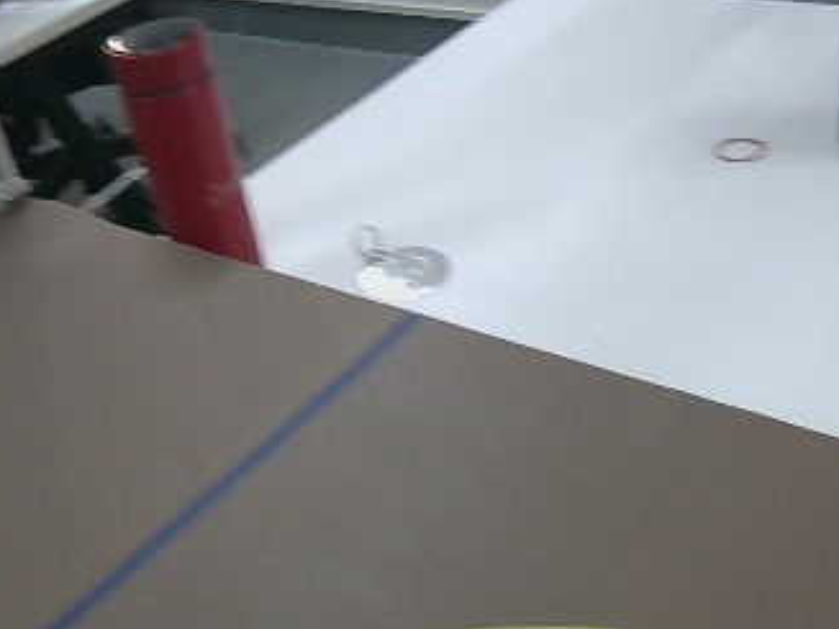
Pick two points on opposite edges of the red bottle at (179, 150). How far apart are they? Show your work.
Actual span: about 5.7 cm
Edge pixels: (145, 162), (233, 133)
Span in pixels = sqrt((233 - 145)^2 + (162 - 133)^2) = 93 px
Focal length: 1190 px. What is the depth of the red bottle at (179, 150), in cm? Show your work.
Distance = focal length * actual span / span in pixels = 1190 * 5.7 / 93 = 72.9 cm
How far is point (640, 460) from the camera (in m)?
0.546
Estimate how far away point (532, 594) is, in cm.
48.5
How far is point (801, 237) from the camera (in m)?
0.826
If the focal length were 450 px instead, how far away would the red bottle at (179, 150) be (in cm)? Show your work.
Distance = focal length * actual span / span in pixels = 450 * 5.7 / 93 = 27.6 cm
